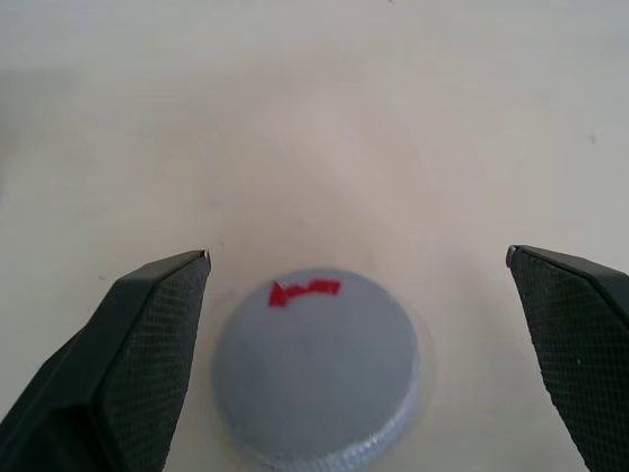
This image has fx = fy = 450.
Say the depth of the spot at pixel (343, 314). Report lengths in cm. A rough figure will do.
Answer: 11 cm
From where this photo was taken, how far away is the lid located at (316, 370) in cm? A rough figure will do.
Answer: 10 cm
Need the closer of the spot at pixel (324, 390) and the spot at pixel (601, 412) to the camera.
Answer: the spot at pixel (601, 412)
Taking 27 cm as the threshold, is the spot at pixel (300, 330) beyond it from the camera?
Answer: no
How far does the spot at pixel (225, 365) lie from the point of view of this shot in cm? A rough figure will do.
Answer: 10 cm
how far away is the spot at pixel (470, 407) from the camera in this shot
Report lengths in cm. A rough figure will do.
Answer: 9 cm
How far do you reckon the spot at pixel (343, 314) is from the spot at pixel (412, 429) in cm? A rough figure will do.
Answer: 3 cm
